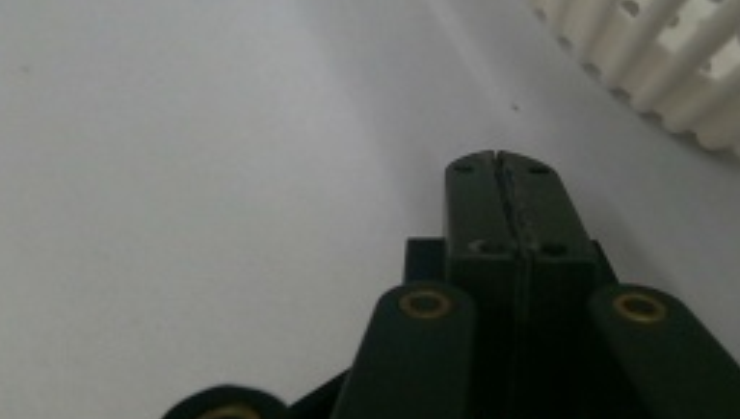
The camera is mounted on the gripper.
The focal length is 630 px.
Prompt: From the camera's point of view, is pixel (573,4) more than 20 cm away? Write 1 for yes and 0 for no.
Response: 0

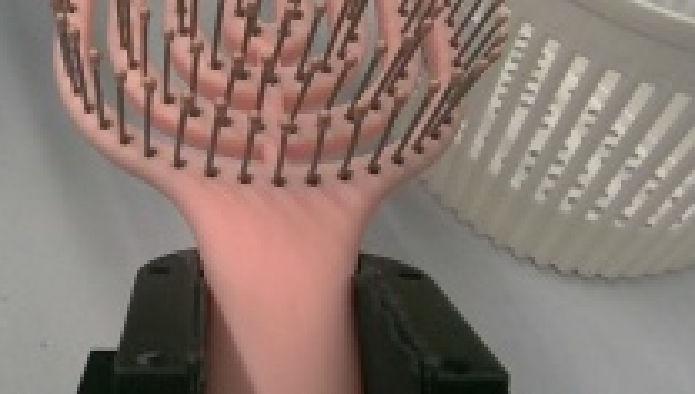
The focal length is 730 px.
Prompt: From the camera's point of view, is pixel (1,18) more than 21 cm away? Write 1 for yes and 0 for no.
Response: 1

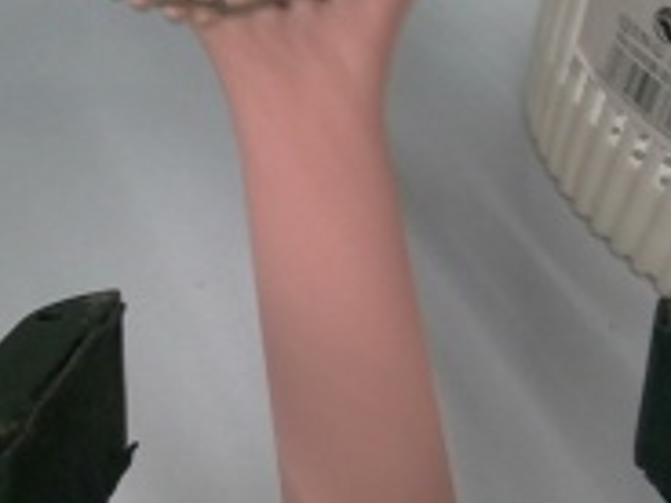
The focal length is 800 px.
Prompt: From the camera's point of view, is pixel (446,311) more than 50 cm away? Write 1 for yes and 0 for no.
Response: 0

